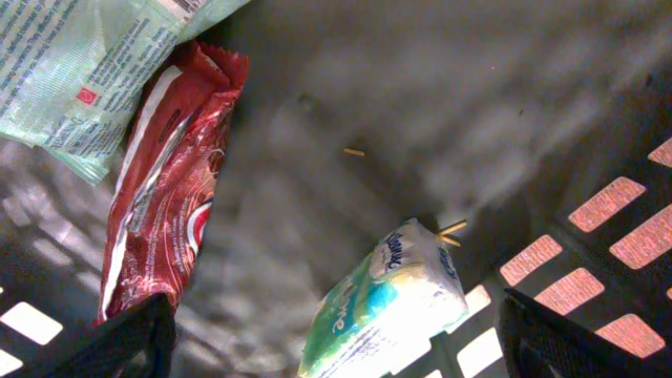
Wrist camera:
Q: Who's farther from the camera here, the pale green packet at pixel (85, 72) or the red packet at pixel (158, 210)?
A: The red packet.
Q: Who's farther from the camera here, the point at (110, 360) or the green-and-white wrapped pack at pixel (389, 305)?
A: The green-and-white wrapped pack at pixel (389, 305).
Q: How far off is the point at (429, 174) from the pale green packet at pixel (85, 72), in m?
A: 0.145 meters.
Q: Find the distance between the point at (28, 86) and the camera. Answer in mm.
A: 115 millimeters.
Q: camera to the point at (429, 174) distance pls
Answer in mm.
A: 163 millimeters.
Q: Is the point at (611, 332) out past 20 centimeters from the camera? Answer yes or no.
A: No.
